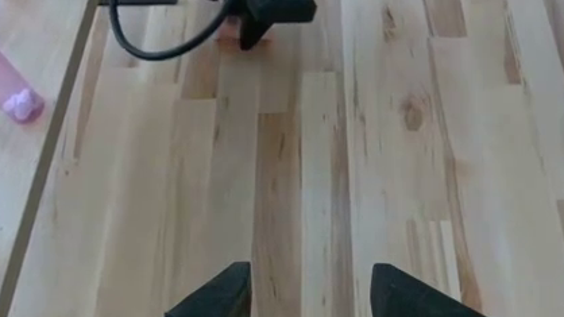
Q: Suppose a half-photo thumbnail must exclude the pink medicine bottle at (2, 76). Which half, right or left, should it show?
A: right
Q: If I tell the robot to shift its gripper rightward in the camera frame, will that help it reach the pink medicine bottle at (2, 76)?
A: no
